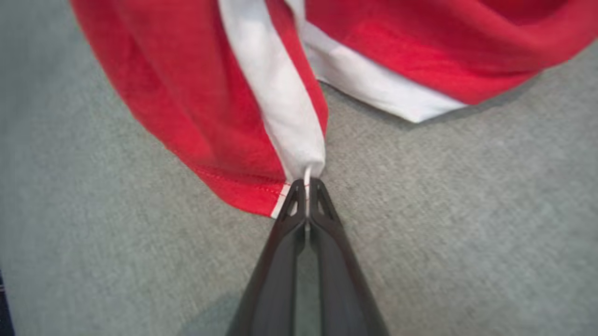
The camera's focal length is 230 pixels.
Can you tell how far the spot at pixel (180, 278) is from the camera? Answer in millimeters. A rough figure will do.
Roughly 97 mm
What's the distance to the spot at pixel (402, 175) from the camera position? Answer in millimeters. A rough figure will do.
Roughly 99 mm
the depth at the spot at pixel (186, 325)? Answer in millimeters. A rough figure will do.
Roughly 93 mm
Going by depth from the camera, is the spot at pixel (59, 104) the nearer one relative to the spot at pixel (538, 164)? True or false?
False
Find which of the spot at pixel (472, 179) and the spot at pixel (67, 22) lies farther from the camera.
The spot at pixel (67, 22)
I'd like to know the distance between the spot at pixel (59, 104) and the spot at pixel (402, 175). Answer in millimeters. A rough figure will do.
Roughly 199 mm
